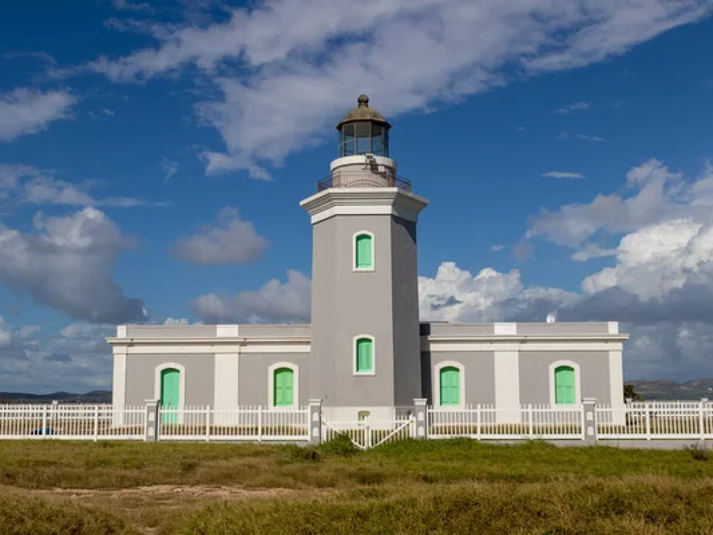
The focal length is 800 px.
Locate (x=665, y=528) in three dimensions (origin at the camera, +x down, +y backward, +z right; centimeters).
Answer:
(264, -802, 312)

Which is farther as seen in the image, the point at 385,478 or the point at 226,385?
the point at 226,385

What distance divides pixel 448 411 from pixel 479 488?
10.3 meters

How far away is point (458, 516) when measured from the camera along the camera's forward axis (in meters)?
8.52

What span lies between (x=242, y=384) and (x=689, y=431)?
13395 millimetres

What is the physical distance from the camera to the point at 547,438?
19.3m

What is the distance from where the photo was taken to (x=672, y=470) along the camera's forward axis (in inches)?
544

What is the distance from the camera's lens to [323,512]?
8.73 m

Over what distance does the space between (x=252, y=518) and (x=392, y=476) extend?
478 cm

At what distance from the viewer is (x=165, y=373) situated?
85.0 ft

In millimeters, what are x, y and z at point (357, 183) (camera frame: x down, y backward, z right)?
(-2465, -23453, 40)

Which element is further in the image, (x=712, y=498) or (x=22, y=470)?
(x=22, y=470)

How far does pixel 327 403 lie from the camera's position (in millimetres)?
22771

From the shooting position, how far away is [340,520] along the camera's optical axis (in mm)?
8478

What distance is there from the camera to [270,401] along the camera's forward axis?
25.6 metres

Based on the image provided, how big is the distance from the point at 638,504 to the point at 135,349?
65.6ft

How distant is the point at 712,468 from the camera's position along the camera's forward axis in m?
13.9

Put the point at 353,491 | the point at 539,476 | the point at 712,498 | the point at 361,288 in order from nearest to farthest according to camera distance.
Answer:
1. the point at 712,498
2. the point at 353,491
3. the point at 539,476
4. the point at 361,288

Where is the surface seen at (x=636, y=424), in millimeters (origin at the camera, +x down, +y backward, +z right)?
(3915, -19772, 6964)

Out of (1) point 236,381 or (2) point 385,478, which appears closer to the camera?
(2) point 385,478

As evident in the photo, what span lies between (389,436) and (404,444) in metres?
1.55

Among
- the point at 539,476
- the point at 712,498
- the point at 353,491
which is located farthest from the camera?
the point at 539,476

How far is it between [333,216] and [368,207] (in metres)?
1.06
